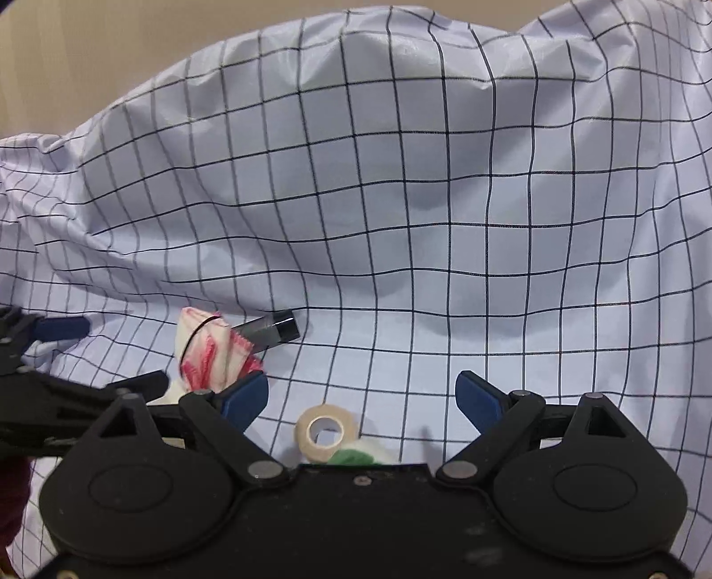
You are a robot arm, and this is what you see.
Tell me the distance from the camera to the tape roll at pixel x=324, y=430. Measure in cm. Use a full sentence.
From where the picture was taken, the tape roll at pixel x=324, y=430 is about 25.6 centimetres away.
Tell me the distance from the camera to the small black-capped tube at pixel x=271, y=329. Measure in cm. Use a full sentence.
From where the picture was taken, the small black-capped tube at pixel x=271, y=329 is about 29.9 centimetres away.
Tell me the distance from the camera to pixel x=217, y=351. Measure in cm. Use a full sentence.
From where the picture was taken, pixel x=217, y=351 is about 24.3 centimetres away.
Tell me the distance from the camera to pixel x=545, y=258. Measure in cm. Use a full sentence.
From where the picture was taken, pixel x=545, y=258 is about 23.3 centimetres away.
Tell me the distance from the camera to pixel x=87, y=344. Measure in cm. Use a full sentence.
From where the picture was taken, pixel x=87, y=344 is about 30.3 centimetres away.
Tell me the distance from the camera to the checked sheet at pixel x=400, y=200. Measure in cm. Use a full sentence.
From where the picture was taken, the checked sheet at pixel x=400, y=200 is about 25.4 centimetres away.
